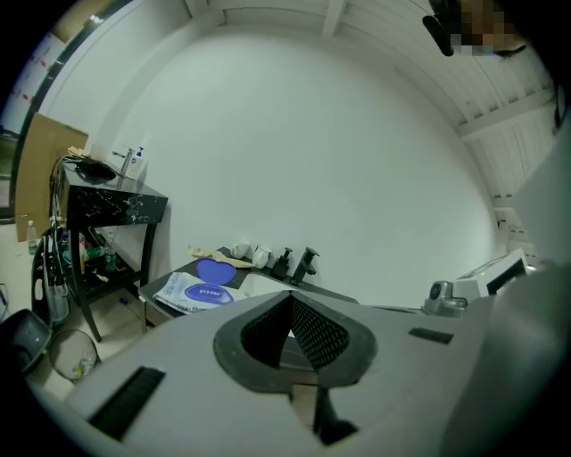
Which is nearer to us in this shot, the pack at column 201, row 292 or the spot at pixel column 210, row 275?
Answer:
The pack at column 201, row 292.
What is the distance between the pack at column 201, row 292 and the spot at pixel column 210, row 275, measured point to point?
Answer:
7.2 cm.
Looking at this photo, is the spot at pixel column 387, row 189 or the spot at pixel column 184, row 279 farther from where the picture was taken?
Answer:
The spot at pixel column 387, row 189.
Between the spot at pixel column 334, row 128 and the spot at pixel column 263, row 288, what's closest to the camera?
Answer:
The spot at pixel column 263, row 288.
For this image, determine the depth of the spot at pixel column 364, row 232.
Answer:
65.0 cm.
